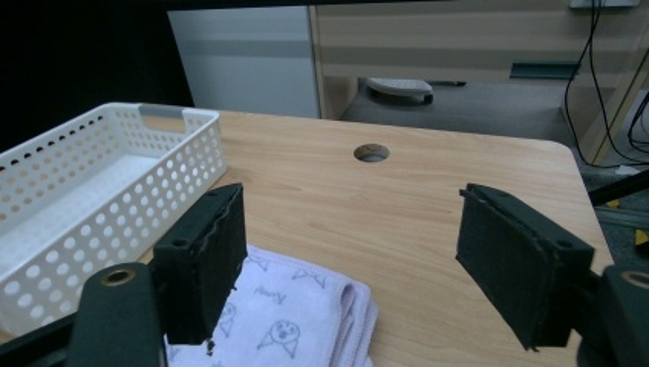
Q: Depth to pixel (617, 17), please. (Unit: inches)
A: Around 40.4 inches.
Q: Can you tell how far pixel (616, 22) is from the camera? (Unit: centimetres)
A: It's 103.3 centimetres away.
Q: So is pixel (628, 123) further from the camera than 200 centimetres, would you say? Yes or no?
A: No.
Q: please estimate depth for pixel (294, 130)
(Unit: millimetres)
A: I'd estimate 537 millimetres.
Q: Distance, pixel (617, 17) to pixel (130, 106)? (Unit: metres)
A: About 1.369 metres apart.
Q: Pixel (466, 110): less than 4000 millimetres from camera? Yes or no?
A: Yes.
